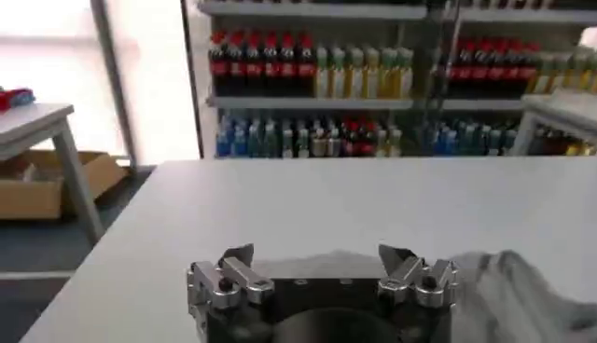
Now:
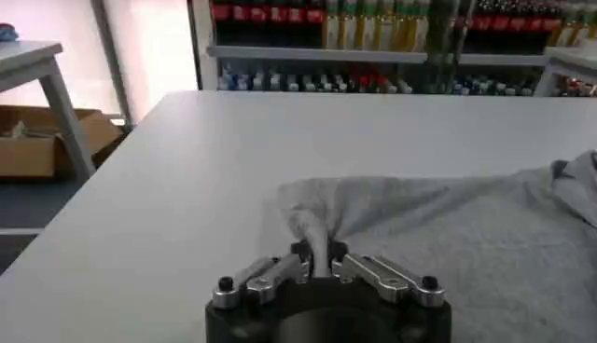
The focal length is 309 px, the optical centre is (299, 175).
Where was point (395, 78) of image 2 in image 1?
[385, 122]
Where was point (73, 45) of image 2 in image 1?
[85, 94]
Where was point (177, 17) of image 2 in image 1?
[181, 67]
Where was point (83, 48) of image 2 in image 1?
[94, 97]
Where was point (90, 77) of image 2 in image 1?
[100, 123]
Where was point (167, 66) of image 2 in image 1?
[171, 111]
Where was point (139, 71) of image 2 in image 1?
[145, 116]
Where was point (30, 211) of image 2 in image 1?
[35, 254]
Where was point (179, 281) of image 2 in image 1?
out of view
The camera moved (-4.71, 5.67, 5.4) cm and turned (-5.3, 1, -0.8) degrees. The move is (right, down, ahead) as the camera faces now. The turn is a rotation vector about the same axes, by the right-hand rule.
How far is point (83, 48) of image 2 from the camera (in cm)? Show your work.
Match in image 1: (94, 97)
Lens distortion: small
With the camera's turn undone = (94, 97) rotated by (5.3, -1, 0.8) degrees = (81, 62)
Disparity in y = 62 - 48 = 14 px
Pixels from centre = 62 - 175 = -113 px
Depth = (focal length * move down - pixels from centre * move ahead) / disparity = (309 * 5.67 - (-113) * 5.4) / 14 = (1752.03 - (-610.2)) / 14 = 2362.23 / 14 = 168.7 cm
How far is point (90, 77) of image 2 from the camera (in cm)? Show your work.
Match in image 1: (100, 123)
Lens distortion: small
With the camera's turn undone = (100, 123) rotated by (5.3, -1, 0.8) degrees = (89, 89)
Disparity in y = 89 - 77 = 12 px
Pixels from centre = 89 - 175 = -86 px
Depth = (focal length * move down - pixels from centre * move ahead) / disparity = (309 * 5.67 - (-86) * 5.4) / 12 = (1752.03 - (-464.4)) / 12 = 2216.43 / 12 = 184.7 cm
